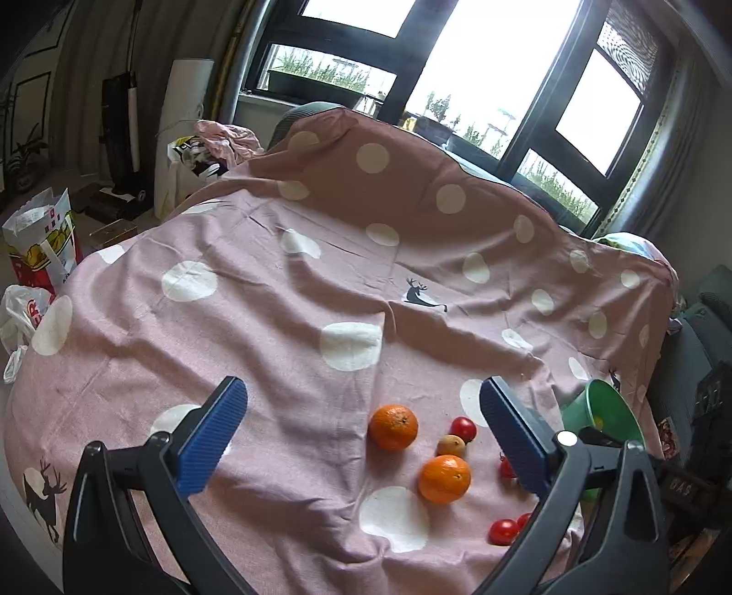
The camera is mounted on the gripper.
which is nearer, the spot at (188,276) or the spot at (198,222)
The spot at (188,276)
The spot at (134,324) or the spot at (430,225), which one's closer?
The spot at (134,324)
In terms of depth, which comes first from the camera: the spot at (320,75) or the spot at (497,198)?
The spot at (497,198)
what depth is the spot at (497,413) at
9.0cm
